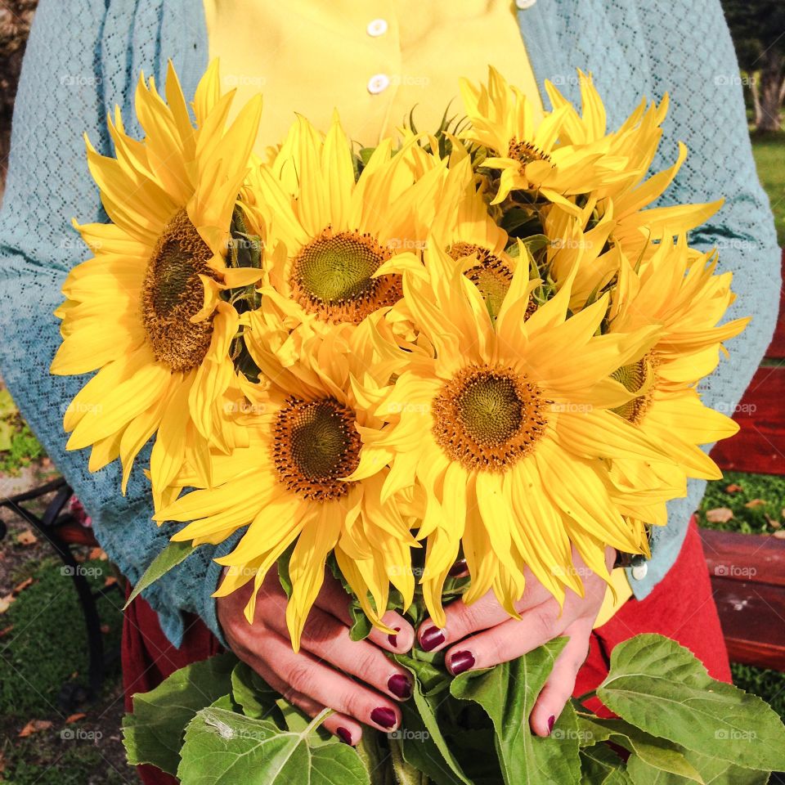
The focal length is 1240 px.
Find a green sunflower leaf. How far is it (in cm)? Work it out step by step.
Pixel: (173, 711)
Edge pixels: (129, 762), (227, 652)
Size in the image = sqrt((227 - 129)^2 + (762 - 652)^2) = 147 px
True size: about 7.2 cm
Distance from the camera = focal length * true size / size in the image = 1240 * 7.2 / 147 = 60.7 cm
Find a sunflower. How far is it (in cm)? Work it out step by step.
Pixel: (159, 284)
Edge pixels: (123, 490), (172, 68)
Size in the image = sqrt((172 - 123)^2 + (490 - 68)^2) = 425 px
True size: about 16.2 cm
Distance from the camera = focal length * true size / size in the image = 1240 * 16.2 / 425 = 47.3 cm
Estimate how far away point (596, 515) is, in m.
0.462
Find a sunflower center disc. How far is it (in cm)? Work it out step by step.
Pixel: (177, 295)
Edge pixels: (176, 370), (181, 210)
Size in the image = sqrt((181 - 176)^2 + (370 - 210)^2) = 160 px
True size: about 6.1 cm
Distance from the camera = focal length * true size / size in the image = 1240 * 6.1 / 160 = 47.3 cm
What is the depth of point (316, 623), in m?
0.563
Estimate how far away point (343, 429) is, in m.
0.485
